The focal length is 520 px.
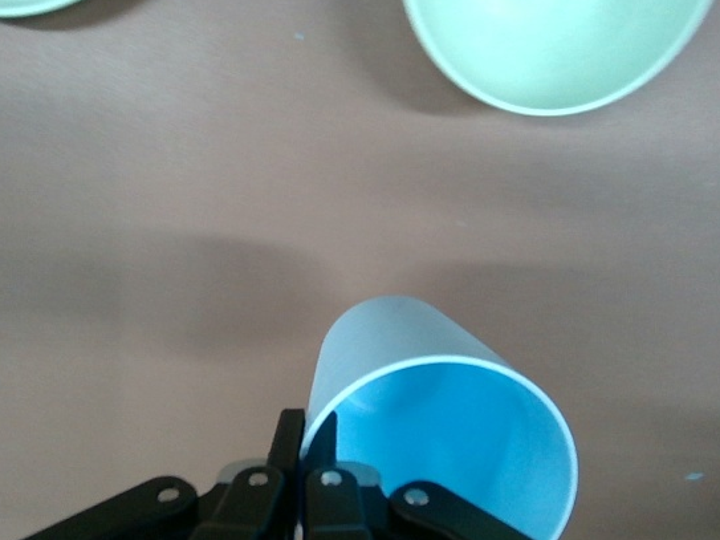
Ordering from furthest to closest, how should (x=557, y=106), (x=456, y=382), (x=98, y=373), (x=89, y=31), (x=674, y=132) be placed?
(x=98, y=373), (x=674, y=132), (x=89, y=31), (x=557, y=106), (x=456, y=382)

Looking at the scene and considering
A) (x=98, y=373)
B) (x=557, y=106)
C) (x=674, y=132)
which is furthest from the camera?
(x=98, y=373)

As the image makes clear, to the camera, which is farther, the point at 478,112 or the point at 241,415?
the point at 241,415

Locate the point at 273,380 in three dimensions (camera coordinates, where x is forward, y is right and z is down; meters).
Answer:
(0.323, -0.055, 0.069)

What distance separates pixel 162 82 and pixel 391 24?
0.413ft

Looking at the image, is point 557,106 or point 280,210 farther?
point 280,210

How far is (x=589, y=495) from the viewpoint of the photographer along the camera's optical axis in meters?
0.360

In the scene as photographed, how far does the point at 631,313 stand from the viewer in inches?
12.68

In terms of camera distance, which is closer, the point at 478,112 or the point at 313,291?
the point at 478,112

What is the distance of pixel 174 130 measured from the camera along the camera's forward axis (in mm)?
277

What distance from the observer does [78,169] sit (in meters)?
0.280

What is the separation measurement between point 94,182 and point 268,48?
123 millimetres

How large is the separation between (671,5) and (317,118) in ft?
0.572

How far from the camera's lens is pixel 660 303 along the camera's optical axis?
0.321 metres

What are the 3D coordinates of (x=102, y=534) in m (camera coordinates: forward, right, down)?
(0.096, -0.049, 0.050)

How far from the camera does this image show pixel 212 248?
0.297 m

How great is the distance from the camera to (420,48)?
272mm

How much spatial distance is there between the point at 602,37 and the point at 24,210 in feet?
1.062

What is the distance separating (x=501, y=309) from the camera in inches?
12.48

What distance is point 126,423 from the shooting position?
32.7cm

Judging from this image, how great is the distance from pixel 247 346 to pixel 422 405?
13.3cm

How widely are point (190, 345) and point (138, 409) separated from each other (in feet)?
0.190

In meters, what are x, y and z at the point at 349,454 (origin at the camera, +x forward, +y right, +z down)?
(0.201, -0.004, 0.072)
